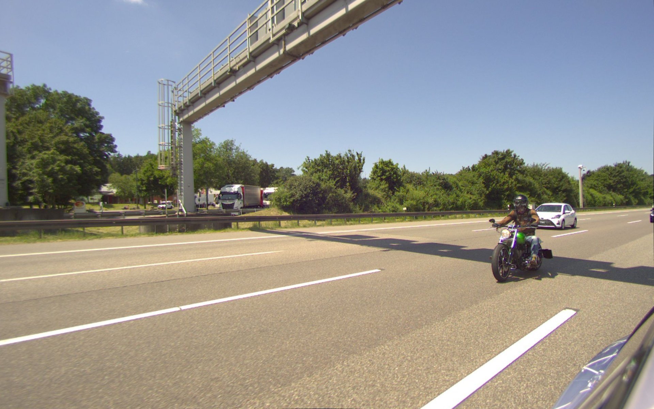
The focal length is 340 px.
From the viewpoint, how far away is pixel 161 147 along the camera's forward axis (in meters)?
16.8

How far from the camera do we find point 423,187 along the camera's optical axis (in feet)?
132

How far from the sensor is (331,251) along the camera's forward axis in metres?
9.88

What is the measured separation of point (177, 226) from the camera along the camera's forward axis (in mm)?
16579

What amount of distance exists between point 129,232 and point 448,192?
120 ft

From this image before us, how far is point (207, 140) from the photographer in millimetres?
42814

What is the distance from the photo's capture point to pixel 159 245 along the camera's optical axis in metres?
11.5

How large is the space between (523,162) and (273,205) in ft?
167

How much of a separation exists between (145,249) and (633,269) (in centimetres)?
1285

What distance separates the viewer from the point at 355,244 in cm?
1179

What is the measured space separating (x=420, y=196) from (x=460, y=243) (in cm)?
2467

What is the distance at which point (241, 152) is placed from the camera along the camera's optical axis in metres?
53.5

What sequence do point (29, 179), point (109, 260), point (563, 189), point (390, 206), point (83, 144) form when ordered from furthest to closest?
point (563, 189) > point (83, 144) > point (29, 179) > point (390, 206) > point (109, 260)

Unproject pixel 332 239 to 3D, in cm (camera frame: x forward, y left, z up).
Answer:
(1336, -41, -147)

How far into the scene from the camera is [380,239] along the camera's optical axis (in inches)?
525

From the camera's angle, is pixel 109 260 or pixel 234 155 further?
pixel 234 155

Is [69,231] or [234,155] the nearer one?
[69,231]

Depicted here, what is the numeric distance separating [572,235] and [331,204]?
59.3 feet

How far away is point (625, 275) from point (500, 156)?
57.8m

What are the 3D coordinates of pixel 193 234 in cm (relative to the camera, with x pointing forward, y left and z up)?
(1548, 589, -149)

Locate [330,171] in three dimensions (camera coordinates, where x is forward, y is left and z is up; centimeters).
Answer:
(3251, -79, 271)

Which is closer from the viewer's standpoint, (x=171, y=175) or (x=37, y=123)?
(x=171, y=175)

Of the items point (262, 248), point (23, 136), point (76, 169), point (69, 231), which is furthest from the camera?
point (23, 136)
